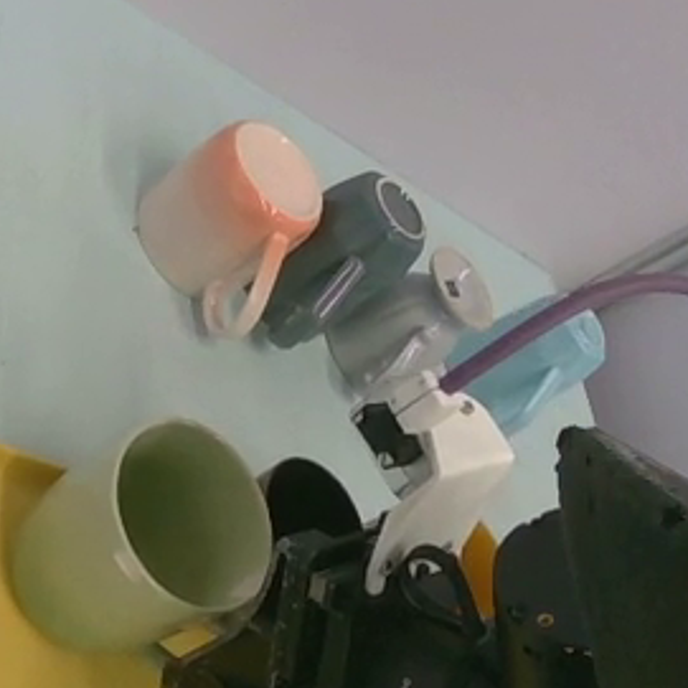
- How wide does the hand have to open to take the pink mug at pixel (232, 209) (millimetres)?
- Close to 114 millimetres.
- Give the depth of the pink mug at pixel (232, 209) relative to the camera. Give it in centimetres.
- Roughly 58.3 centimetres from the viewpoint.
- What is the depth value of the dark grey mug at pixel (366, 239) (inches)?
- The depth is 24.7 inches.
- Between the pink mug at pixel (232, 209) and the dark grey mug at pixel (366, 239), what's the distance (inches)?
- The distance is about 3.7 inches.
